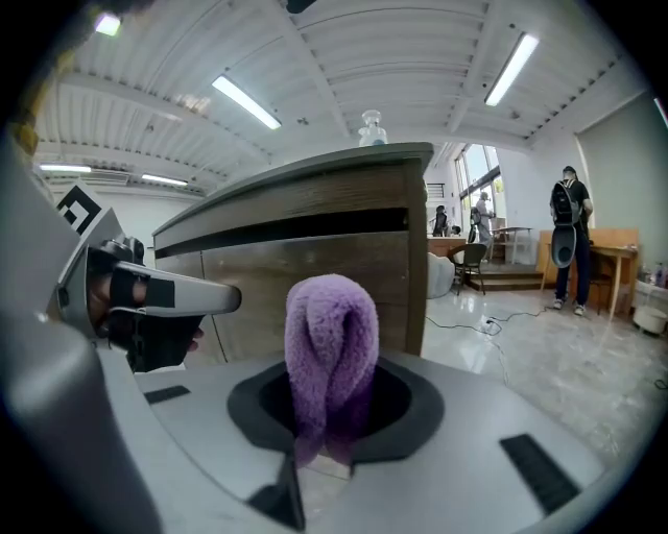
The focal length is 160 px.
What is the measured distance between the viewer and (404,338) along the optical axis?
6.36 inches

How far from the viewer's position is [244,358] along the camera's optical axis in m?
0.27

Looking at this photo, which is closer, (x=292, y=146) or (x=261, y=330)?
(x=261, y=330)

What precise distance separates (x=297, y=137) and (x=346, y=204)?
353.2 centimetres

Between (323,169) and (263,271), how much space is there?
0.15m

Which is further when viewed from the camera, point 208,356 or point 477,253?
point 477,253

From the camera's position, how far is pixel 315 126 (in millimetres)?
2294

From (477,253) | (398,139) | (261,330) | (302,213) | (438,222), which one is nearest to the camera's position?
(302,213)

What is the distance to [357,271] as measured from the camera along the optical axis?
6.59 inches

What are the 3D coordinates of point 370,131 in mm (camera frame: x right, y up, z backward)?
(62, 253, -239)

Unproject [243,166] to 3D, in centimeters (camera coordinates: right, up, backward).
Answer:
(-239.7, 258.3, -330.0)

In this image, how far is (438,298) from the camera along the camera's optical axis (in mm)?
1784

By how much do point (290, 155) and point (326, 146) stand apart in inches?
32.28

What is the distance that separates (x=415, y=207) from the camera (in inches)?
5.49

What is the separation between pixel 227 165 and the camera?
3.07 m

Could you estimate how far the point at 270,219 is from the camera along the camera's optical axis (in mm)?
190

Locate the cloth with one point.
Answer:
[331,344]

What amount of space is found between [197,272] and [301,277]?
26.7cm
